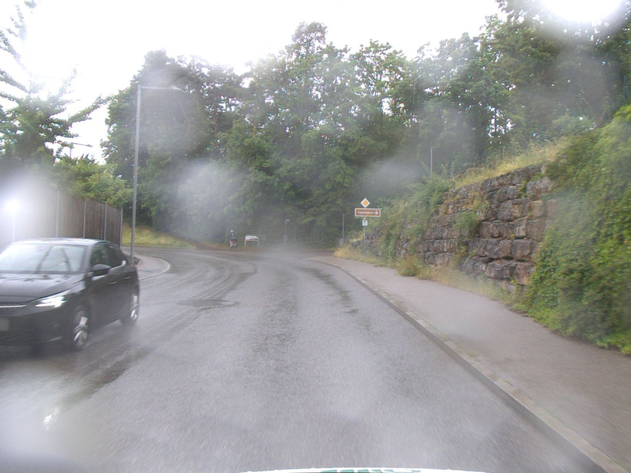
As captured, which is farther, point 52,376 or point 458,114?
point 458,114

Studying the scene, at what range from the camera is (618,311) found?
26.9 ft

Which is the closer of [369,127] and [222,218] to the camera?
[369,127]

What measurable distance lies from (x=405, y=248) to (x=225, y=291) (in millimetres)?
13142

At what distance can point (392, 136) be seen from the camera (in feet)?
188

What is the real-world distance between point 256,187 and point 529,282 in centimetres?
5286

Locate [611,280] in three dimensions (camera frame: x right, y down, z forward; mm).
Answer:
(3938, 555, 8341)

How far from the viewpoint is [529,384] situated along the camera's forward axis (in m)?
6.21

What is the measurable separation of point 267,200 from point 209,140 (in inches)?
671

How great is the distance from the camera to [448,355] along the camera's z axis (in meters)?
8.28

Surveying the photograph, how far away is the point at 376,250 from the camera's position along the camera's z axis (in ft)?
118

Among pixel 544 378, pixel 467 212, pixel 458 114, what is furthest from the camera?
pixel 458 114

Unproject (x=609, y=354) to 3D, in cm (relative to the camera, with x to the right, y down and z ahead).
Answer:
(358, 137, 764)

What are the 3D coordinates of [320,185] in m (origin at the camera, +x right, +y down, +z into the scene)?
(0.45, -4.40, 57.39)

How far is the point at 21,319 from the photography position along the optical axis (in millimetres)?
8516

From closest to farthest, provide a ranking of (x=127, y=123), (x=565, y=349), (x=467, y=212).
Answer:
1. (x=565, y=349)
2. (x=467, y=212)
3. (x=127, y=123)

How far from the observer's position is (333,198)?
180 feet

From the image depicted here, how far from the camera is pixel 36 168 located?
27.2 m

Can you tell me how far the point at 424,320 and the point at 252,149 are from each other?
49.1 meters

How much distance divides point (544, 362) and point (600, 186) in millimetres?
4360

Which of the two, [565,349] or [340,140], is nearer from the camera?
[565,349]

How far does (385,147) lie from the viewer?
2137 inches

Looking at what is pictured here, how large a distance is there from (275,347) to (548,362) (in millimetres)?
3603
